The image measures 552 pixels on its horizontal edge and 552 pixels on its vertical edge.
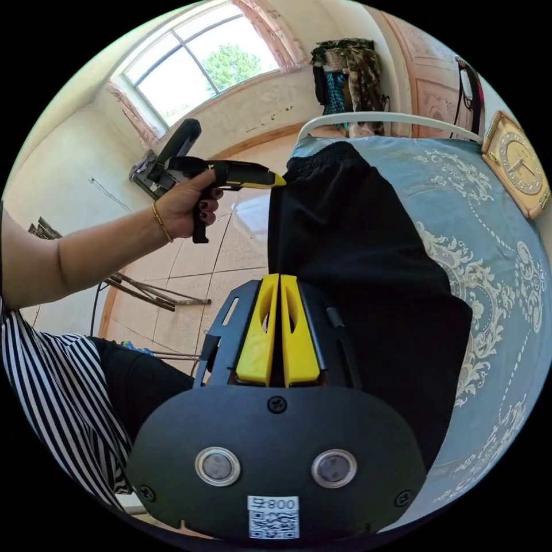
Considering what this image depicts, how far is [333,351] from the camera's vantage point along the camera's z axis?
0.068m

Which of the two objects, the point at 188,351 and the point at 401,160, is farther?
the point at 188,351

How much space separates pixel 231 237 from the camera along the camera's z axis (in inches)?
48.82

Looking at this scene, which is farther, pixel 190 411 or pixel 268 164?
pixel 268 164

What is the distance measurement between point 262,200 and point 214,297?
35.48 inches

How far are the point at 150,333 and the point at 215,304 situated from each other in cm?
89.5

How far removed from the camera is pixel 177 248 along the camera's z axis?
152.3cm

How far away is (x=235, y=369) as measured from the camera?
0.200 ft

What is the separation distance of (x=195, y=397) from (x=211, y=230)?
1550mm

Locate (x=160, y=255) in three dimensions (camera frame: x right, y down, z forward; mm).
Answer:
(-1439, -312, 1655)

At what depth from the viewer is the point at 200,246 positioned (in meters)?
1.356

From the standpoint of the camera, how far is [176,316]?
1.130m

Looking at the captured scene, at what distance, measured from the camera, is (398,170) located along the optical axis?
28.7 cm

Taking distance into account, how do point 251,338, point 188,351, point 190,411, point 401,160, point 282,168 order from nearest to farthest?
1. point 190,411
2. point 251,338
3. point 401,160
4. point 188,351
5. point 282,168

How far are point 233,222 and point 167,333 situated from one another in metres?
1.096

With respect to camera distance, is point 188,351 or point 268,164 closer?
point 188,351

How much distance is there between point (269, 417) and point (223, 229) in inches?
57.23

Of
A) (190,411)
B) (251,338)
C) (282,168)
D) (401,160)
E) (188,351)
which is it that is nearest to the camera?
(190,411)

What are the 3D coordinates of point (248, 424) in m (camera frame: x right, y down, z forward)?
(-0.009, 0.044, 0.038)

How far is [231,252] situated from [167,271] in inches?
33.20

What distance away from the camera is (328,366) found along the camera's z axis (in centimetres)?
6.1

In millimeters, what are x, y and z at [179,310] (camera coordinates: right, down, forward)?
(-795, 238, 1139)

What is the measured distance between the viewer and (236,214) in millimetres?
1344
